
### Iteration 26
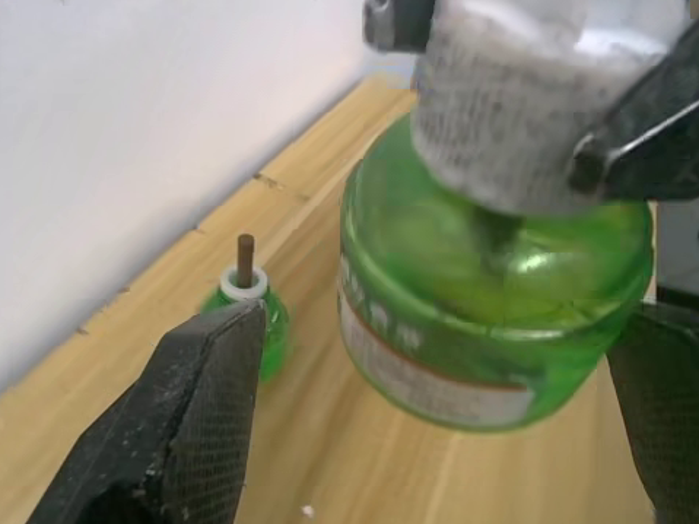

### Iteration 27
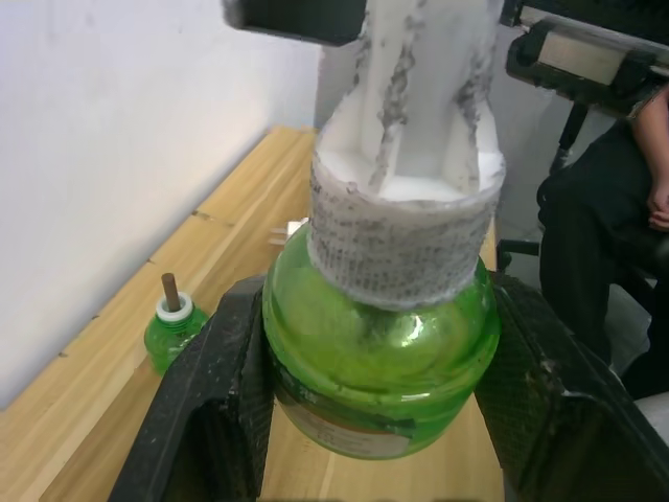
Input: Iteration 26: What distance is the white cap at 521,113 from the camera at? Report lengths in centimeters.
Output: 6.2 centimetres
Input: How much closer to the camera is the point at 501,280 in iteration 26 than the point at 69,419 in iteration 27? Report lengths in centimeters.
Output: 15.9 centimetres
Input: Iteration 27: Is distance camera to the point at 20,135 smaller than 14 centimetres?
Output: No
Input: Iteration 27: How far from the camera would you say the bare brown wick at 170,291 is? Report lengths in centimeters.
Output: 22.8 centimetres
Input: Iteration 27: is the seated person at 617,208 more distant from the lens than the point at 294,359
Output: Yes
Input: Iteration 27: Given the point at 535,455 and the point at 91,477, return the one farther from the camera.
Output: The point at 91,477
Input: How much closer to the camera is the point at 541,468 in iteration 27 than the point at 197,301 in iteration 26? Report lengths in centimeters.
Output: 24.0 centimetres
